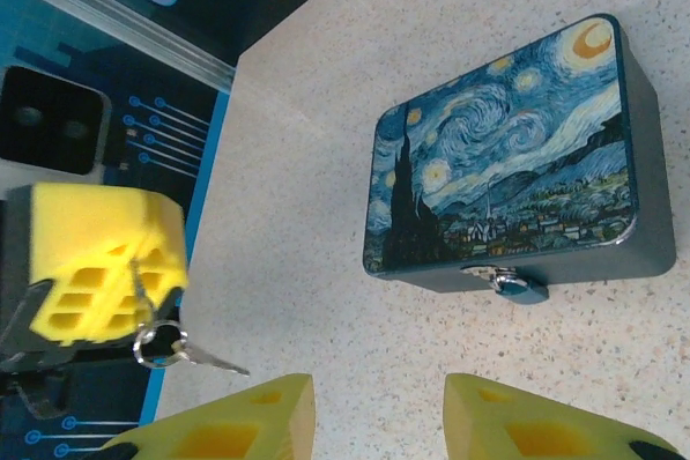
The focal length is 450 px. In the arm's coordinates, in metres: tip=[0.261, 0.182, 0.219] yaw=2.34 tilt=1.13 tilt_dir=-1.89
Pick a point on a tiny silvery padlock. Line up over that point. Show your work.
Tiny silvery padlock: pixel (516, 284)
Where the gripper would land: (670, 428)
Error right in the image ≈ -0.053 m
Error up in the image ≈ 0.080 m
Image right, in the arm's axes = (cos(yaw), sin(yaw)) = (cos(2.34), sin(2.34)) = (-0.696, 0.718)
Image up, in the arm's axes = (-sin(yaw), cos(yaw)) = (-0.718, -0.696)
Move = error right × image right + error up × image up = -0.053 × (-0.696, 0.718) + 0.080 × (-0.718, -0.696) = (-0.021, -0.094) m
Goal = tip + move = (0.261, 0.182) + (-0.021, -0.094) = (0.240, 0.088) m
Distance to move = √((-0.021)² + (-0.094)²) = 0.096 m
Lined up before moving (within 0.02 m)? 0.096 ≥ 0.02, so no
